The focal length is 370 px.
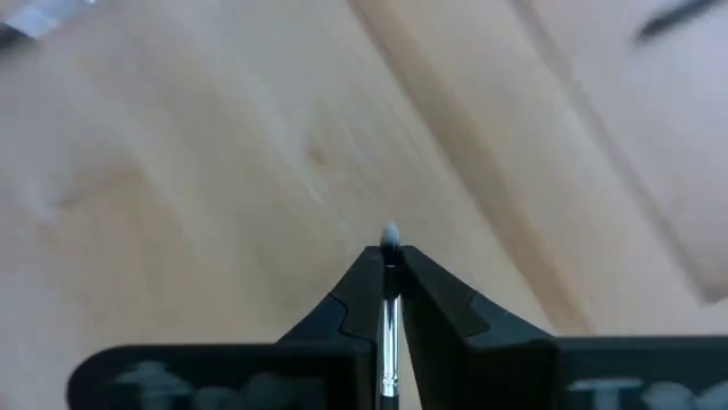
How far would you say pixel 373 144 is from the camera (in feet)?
0.413

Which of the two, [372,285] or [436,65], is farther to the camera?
[436,65]

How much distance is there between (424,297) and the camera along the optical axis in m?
0.077

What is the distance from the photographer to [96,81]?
5.22 inches

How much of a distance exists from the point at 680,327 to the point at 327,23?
0.510ft

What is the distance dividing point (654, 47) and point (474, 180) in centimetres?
7.1

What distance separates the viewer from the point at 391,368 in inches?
4.84

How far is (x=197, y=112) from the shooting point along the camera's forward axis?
13.0 cm

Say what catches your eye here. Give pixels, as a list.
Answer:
- brush [389, 298]

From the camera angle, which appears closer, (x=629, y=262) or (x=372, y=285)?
(x=372, y=285)

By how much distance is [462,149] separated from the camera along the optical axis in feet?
0.407

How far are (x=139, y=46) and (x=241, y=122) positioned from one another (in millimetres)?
47

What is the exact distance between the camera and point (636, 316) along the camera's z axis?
121 millimetres

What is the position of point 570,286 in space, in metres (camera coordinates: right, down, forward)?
(0.070, 0.028, 0.123)

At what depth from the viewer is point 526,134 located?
0.122 meters

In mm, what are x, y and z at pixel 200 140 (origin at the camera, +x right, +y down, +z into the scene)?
(-57, -22, 130)

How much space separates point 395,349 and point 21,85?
6.49 inches
